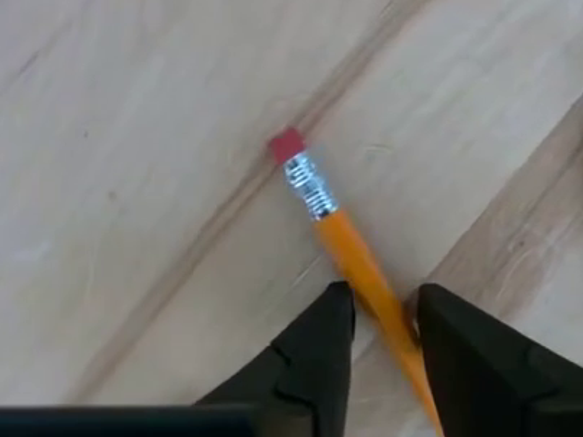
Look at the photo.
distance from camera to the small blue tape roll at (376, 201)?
No small blue tape roll in view, so I can't say.
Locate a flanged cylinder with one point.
There isn't a flanged cylinder in this view.
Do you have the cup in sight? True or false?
false
Estimate the camera's range to the point at (117, 160).
The z-distance from the camera to the point at (117, 160) is 8.7 centimeters.
What's the camera depth reading for the orange pencil at (347, 248)?
Along the camera's viewing axis, the orange pencil at (347, 248) is 8.8 centimeters out.
